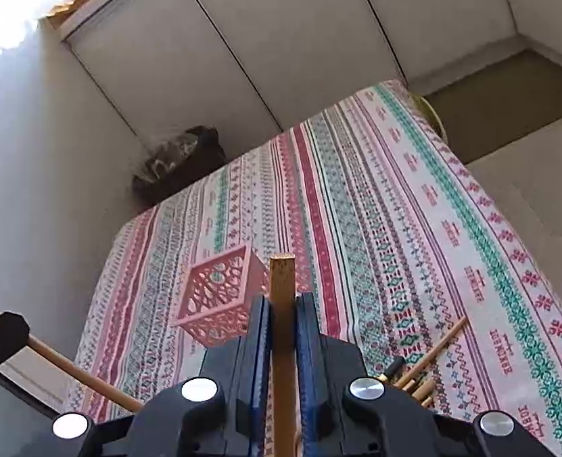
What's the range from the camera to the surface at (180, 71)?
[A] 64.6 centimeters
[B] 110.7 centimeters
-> [B] 110.7 centimeters
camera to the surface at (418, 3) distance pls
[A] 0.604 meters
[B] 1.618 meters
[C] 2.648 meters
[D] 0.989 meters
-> [D] 0.989 meters
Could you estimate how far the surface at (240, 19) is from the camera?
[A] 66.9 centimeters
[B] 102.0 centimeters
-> [B] 102.0 centimeters
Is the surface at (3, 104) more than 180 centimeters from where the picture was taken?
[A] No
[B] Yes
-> [A] No
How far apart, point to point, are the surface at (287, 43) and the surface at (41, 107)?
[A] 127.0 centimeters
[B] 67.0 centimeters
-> [B] 67.0 centimeters
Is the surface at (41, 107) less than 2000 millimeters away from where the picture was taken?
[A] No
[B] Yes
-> [B] Yes
